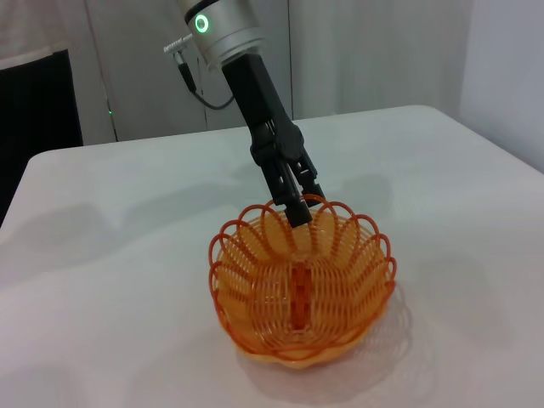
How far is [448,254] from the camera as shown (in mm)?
486

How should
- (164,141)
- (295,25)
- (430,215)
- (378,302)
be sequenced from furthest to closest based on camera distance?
(295,25), (164,141), (430,215), (378,302)

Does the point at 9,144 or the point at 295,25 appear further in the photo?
the point at 295,25

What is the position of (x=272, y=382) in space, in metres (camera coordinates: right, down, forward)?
(-0.004, 0.123, 0.357)

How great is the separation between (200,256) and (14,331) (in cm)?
16.4

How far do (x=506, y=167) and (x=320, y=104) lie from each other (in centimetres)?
96.9

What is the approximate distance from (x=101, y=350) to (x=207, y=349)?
0.079 meters

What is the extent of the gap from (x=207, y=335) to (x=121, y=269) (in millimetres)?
124

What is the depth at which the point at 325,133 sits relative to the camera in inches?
29.61

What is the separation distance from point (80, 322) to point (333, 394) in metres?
0.208

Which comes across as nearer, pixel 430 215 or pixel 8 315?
pixel 8 315

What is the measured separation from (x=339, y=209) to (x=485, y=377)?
0.790 feet

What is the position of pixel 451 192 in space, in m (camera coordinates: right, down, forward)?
(0.199, -0.015, 0.591)

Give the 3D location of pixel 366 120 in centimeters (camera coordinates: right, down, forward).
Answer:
(13.7, -13.1, 79.5)

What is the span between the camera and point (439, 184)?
606 millimetres

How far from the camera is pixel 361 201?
0.576 metres

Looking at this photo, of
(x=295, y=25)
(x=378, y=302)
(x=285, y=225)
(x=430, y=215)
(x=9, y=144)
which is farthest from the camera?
(x=295, y=25)

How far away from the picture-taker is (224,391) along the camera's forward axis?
35.2 centimetres

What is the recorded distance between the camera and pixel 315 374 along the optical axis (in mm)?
363

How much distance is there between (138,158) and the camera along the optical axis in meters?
0.683

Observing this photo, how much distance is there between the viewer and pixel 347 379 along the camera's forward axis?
0.359m

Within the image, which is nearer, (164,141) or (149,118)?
(164,141)

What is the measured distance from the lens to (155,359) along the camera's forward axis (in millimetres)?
378
